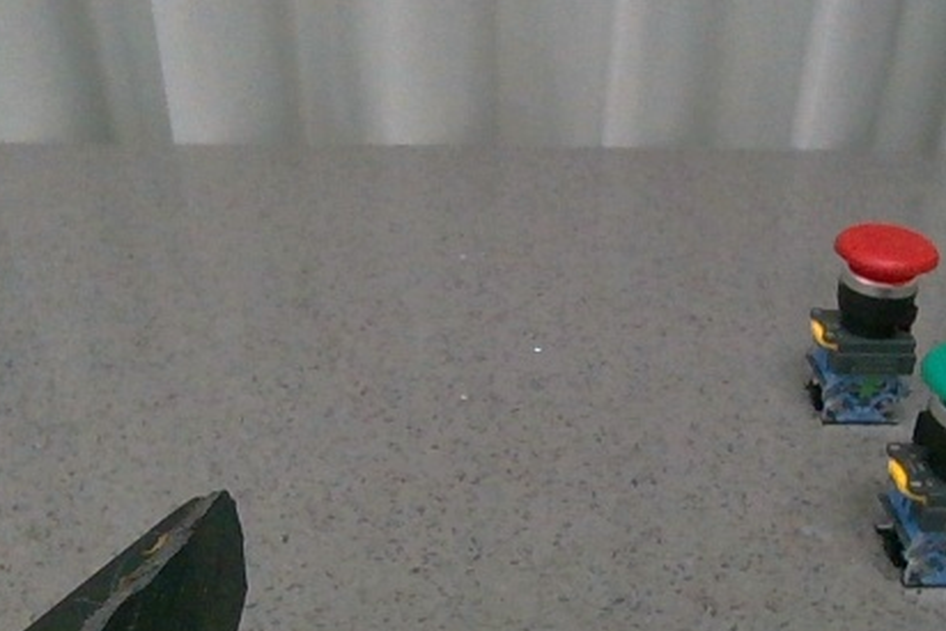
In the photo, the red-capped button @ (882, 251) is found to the right of the gripper.
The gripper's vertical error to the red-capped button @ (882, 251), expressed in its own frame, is 8 centimeters down.
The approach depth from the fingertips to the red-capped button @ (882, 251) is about 23 centimeters.
